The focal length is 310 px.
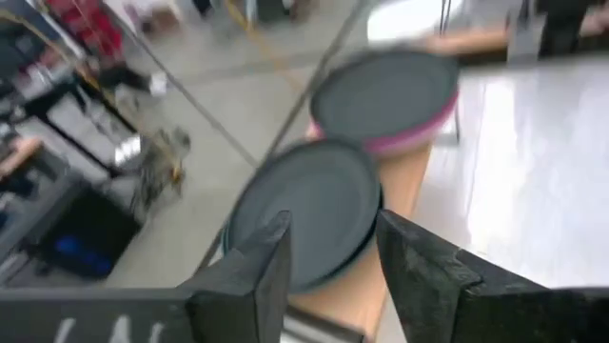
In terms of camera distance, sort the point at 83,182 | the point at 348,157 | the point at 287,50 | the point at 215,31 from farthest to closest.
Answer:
the point at 215,31, the point at 287,50, the point at 83,182, the point at 348,157

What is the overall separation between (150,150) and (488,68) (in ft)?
9.468

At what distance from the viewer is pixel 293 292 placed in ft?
0.934

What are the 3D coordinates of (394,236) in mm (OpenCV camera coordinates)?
(25, 18, 87)

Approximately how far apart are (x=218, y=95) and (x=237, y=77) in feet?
0.974

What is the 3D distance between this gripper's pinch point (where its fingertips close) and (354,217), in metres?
0.206

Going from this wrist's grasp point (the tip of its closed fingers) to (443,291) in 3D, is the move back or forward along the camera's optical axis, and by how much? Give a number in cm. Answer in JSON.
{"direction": "back", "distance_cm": 4.7}

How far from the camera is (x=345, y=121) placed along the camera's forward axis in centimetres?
39.9

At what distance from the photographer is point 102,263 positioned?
201.7cm

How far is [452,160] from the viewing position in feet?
1.742

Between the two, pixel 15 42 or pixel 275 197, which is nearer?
pixel 275 197

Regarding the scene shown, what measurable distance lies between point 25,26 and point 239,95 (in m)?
1.548

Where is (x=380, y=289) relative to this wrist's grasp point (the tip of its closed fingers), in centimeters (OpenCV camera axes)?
(5.9, 9.0, 18.3)

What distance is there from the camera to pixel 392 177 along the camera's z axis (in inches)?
14.61

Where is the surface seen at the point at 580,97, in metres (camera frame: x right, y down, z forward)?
(0.455, -0.127, 0.506)

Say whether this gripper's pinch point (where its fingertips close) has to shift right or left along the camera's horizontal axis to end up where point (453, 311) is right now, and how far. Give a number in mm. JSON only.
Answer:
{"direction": "right", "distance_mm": 19}

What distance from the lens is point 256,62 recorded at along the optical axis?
3303 mm

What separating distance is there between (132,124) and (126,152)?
0.289 metres

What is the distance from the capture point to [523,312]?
4.3 centimetres

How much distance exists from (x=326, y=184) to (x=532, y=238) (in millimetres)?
287

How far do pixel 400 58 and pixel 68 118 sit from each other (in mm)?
3370

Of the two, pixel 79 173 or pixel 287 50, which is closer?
pixel 79 173

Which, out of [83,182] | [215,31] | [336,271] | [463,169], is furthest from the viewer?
[215,31]

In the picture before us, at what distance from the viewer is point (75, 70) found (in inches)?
88.58

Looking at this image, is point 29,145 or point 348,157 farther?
point 29,145

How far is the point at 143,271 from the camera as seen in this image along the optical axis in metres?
1.930

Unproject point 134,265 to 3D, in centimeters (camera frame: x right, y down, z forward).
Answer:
(-112.9, 59.4, 200.1)
